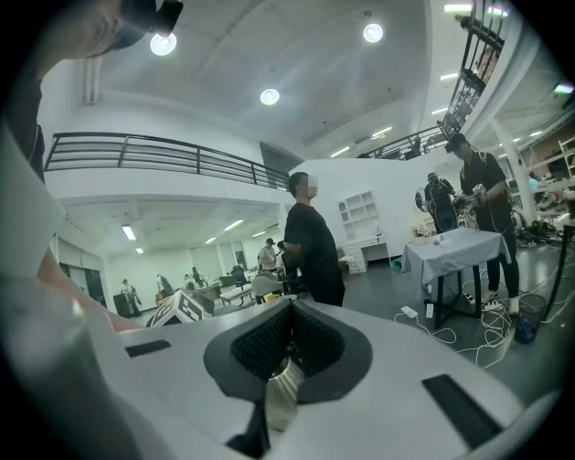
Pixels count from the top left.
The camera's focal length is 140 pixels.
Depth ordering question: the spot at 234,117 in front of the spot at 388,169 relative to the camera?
Nope
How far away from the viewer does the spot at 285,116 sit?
Approx. 4.76 m
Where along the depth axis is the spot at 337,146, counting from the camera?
Approx. 7.61 m
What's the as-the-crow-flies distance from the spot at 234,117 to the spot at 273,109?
Approx. 1.50 m
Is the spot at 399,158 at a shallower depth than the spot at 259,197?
Nope
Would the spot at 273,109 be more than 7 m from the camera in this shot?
Nope
